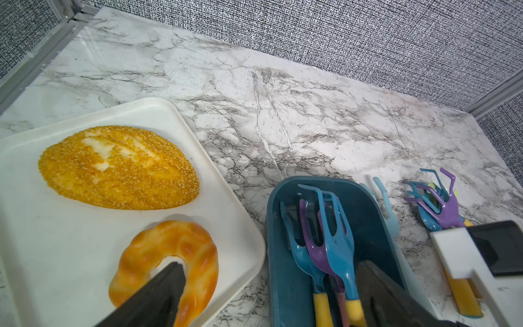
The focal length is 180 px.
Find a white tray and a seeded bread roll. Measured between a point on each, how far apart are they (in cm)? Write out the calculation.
White tray: pixel (64, 239), depth ~ 20.0 cm
Seeded bread roll: pixel (115, 167), depth ~ 19.5 cm
Difference in the image plane ~ 9.4 cm
Depth difference = 20.0 - 19.5 = 0.5 cm
Straight-line distance = sqrt(difference in the image plane**2 + depth difference**2) = sqrt(9.4**2 + 0.5**2) = 9.4 cm
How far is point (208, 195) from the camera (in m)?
0.261
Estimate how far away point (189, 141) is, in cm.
29.0
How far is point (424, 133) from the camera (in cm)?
48.6
